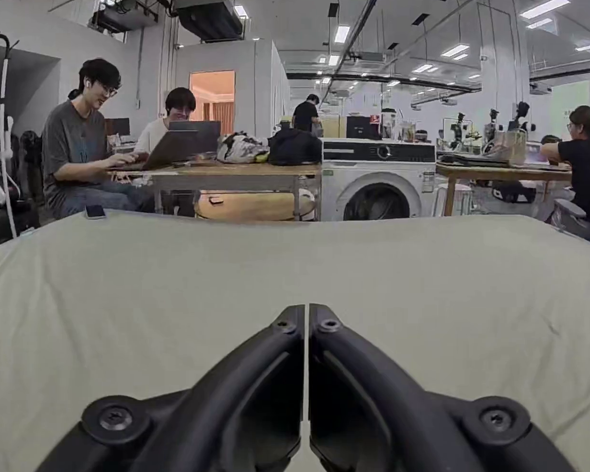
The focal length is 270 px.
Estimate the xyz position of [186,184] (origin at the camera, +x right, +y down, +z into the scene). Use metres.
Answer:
(-0.528, -0.236, 1.234)

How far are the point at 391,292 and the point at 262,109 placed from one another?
5917 mm

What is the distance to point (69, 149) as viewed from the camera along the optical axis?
3.344ft

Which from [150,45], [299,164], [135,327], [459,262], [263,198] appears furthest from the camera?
[150,45]

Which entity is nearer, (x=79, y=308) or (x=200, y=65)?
(x=79, y=308)

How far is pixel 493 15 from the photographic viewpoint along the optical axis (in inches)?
144.56

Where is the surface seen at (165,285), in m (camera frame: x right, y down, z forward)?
(-0.267, 0.111, 0.531)

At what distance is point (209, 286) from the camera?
1.785 feet

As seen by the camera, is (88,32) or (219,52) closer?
(88,32)

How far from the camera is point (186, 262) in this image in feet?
2.10

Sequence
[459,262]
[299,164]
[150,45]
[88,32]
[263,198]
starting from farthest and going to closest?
[150,45] → [88,32] → [263,198] → [299,164] → [459,262]

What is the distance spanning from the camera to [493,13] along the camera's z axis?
11.969ft

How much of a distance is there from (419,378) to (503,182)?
4307 millimetres

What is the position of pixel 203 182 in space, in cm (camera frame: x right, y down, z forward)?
(-41.5, -23.0, 117.0)

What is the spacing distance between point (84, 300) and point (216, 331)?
0.929ft

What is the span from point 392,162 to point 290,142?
495 millimetres

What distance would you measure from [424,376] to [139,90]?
6456 millimetres

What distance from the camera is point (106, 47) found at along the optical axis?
11.923 feet

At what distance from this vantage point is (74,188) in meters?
1.08

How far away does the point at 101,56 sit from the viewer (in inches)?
141.14

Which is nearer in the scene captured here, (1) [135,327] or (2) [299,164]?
(1) [135,327]

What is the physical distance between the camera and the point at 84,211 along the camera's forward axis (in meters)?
1.05

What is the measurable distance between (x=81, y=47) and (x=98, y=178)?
4.44m
